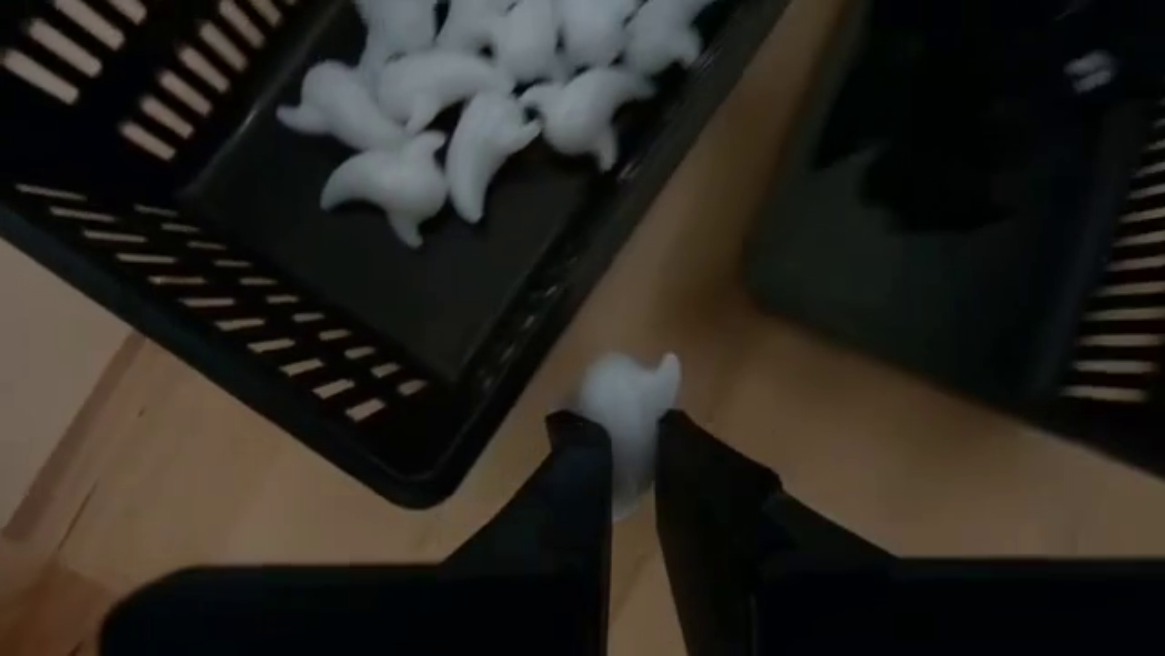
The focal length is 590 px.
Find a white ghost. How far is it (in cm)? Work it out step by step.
Position in the image: (337, 110)
Edges: (302, 85), (381, 149)
Size in the image = sqrt((381 - 302)**2 + (149 - 85)**2) = 102 px
True size ~ 2.5 cm
Distance from the camera = focal length * true size / size in the image = 590 * 2.5 / 102 = 14.5 cm
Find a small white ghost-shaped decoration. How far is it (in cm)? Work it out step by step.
Position in the image: (394, 181)
Edges: (352, 158), (444, 199)
Size in the image = sqrt((444 - 352)**2 + (199 - 158)**2) = 101 px
True size ~ 2.4 cm
Distance from the camera = focal length * true size / size in the image = 590 * 2.4 / 101 = 14.0 cm
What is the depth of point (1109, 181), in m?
0.154
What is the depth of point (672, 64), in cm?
14.8
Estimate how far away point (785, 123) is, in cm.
15.5
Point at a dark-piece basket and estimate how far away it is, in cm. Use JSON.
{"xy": [159, 188], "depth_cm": 13.6}
